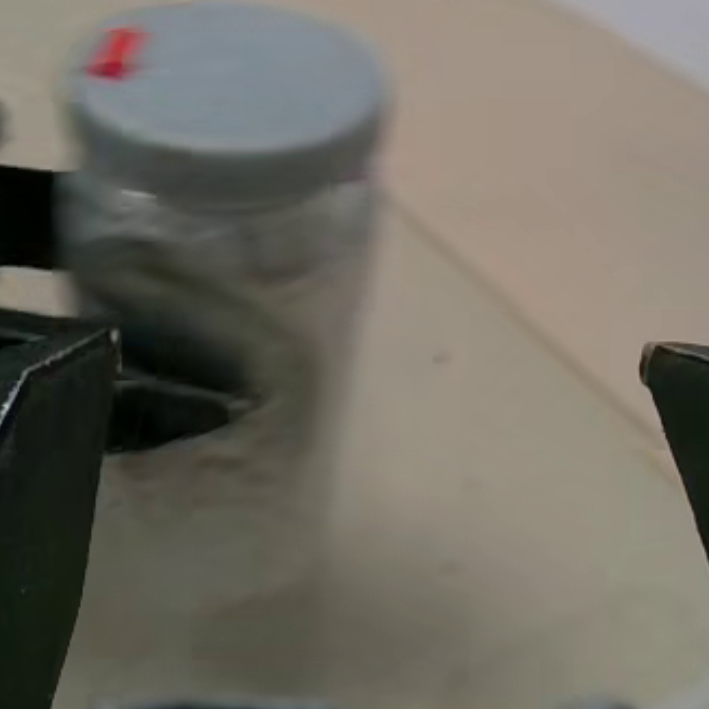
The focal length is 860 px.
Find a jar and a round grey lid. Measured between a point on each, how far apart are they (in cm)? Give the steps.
Jar: at (222, 198), depth ~ 12.8 cm
Round grey lid: at (216, 103), depth ~ 13.1 cm
Difference in the image plane ~ 1.5 cm
Depth difference = 13.1 - 12.8 = 0.3 cm
Straight-line distance = sqrt(difference in the image plane**2 + depth difference**2) = sqrt(1.5**2 + 0.3**2) = 1.5 cm
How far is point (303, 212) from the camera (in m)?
0.133
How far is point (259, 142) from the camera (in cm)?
12.5
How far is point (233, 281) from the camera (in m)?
0.137
